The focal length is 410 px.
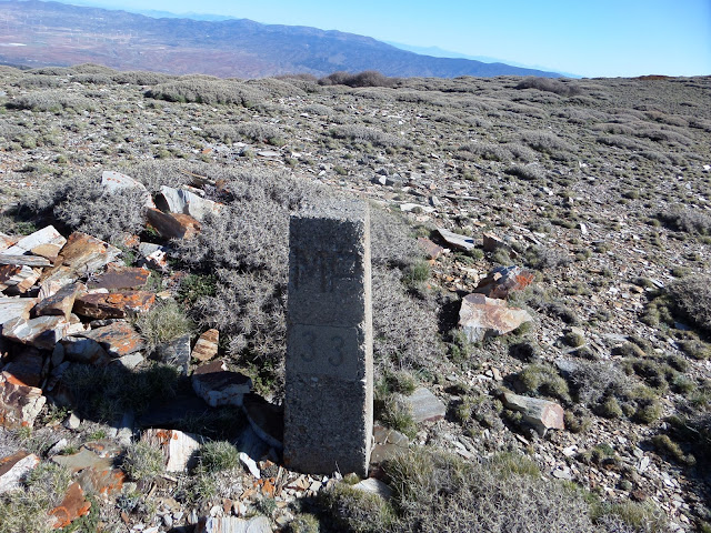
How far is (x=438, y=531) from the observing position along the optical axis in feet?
9.43

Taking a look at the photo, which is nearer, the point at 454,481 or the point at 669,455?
the point at 454,481

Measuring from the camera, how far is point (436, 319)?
6324mm

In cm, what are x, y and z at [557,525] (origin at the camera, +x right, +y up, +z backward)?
(139, -179, -286)

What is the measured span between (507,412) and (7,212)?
8.61 metres

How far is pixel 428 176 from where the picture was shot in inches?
533

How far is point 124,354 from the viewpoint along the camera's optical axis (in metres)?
4.31

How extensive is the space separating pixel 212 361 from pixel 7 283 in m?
2.72

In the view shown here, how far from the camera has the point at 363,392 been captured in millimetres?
3301

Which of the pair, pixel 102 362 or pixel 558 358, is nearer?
pixel 102 362

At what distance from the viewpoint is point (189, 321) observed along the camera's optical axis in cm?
506

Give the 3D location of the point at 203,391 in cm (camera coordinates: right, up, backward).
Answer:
(-151, -124, -411)

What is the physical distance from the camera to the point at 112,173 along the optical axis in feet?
23.5

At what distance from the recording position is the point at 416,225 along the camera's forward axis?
9.27 metres

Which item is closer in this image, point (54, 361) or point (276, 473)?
point (276, 473)

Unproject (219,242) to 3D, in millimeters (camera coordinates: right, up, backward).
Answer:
(-1972, 346, -6004)

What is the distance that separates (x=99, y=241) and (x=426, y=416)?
16.3 ft

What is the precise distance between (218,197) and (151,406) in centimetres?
477

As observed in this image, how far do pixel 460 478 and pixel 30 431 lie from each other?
11.7 ft

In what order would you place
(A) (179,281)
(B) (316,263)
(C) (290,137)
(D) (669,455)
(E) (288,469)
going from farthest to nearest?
(C) (290,137)
(A) (179,281)
(D) (669,455)
(E) (288,469)
(B) (316,263)

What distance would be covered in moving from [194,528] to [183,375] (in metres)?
1.72

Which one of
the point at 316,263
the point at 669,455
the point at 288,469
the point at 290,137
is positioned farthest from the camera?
the point at 290,137

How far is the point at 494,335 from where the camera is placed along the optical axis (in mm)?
6102
